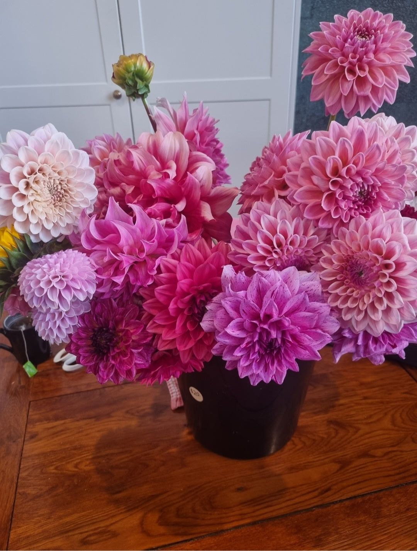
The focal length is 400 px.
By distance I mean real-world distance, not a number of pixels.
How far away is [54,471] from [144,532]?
0.44 ft

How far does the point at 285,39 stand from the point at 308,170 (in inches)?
68.8

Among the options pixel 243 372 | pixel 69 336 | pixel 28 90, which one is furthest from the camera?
pixel 28 90

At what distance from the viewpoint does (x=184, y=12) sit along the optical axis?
5.45ft

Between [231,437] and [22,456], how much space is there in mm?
252

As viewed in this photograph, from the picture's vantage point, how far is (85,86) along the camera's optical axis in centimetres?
170

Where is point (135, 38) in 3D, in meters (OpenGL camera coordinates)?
(-0.30, 0.98, -1.67)

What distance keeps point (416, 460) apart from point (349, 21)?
47 cm

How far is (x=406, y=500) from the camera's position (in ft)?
1.35

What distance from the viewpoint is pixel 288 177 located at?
0.33 metres

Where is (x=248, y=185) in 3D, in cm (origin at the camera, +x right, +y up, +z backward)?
(4, 9, -40)

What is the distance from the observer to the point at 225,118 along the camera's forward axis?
185 cm

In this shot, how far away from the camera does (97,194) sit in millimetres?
358

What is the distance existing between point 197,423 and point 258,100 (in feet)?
5.60

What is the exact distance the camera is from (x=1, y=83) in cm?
169

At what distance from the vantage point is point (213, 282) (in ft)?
1.07

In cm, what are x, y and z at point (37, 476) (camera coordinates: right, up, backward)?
(-19, -23, -45)

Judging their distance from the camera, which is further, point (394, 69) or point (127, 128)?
point (127, 128)

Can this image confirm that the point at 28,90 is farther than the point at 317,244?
Yes

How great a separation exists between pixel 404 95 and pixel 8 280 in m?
2.38

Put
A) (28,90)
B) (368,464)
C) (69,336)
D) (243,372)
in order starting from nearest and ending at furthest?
1. (243,372)
2. (69,336)
3. (368,464)
4. (28,90)

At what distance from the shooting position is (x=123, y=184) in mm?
349

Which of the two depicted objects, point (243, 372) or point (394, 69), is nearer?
point (243, 372)
